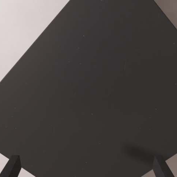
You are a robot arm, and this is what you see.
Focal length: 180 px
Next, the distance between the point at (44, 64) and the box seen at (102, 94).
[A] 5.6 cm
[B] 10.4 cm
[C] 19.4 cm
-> [A]
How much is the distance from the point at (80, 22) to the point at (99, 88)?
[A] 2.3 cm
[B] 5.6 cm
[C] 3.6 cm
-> [B]
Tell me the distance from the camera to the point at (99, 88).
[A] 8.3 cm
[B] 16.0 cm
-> [B]
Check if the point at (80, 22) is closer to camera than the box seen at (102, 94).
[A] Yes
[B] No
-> [A]
